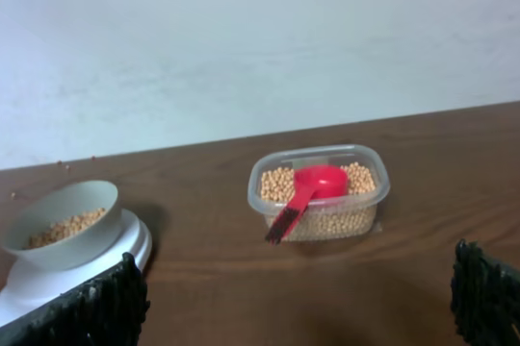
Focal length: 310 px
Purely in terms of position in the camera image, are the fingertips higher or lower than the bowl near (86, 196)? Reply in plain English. The fingertips are lower in the camera image.
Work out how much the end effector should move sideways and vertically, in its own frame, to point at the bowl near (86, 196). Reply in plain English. In the end effector's frame, pointing the fingers straight at the bowl near (86, 196) calls for a shift of 26.3 centimetres to the left and 12.3 centimetres down.
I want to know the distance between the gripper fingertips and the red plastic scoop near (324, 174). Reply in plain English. Distance from the claw tips to the red plastic scoop near (324, 174) is estimated at 29.8 centimetres.
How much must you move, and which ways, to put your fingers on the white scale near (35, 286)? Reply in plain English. Relative to the gripper's fingertips, the white scale near (35, 286) is positioned 26.6 centimetres to the left, 17.2 centimetres down and 16.9 centimetres forward.
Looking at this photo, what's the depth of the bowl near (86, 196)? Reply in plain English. The estimated depth of the bowl near (86, 196) from the camera is 39.7 centimetres.
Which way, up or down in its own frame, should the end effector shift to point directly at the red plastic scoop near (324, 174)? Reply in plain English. To aim directly at the red plastic scoop near (324, 174), the end effector must shift, in its own frame, down.
